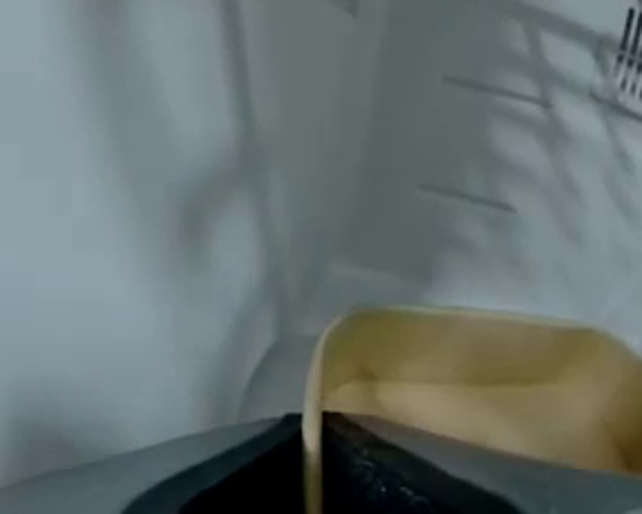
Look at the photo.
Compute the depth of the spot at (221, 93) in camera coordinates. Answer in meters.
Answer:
0.068m.
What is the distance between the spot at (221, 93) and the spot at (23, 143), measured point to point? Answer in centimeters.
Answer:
4.3cm.
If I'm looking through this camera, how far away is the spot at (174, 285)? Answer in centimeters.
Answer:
7.5cm.
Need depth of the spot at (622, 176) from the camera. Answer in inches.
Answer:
5.9in.
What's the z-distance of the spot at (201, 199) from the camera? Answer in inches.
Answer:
2.9in.
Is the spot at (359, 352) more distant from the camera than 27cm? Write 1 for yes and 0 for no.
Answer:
0
